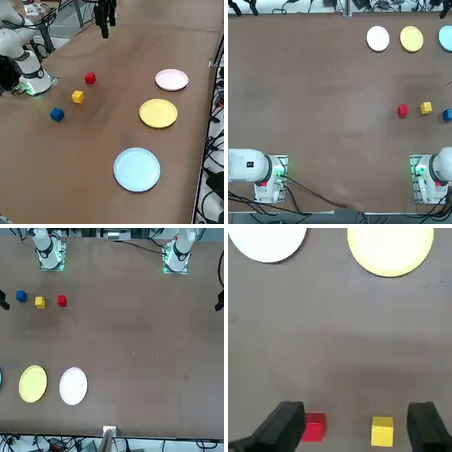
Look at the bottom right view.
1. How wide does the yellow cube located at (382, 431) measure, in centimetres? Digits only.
5
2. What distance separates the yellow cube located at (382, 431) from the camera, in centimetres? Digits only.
54
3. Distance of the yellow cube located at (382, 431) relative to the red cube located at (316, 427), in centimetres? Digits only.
15
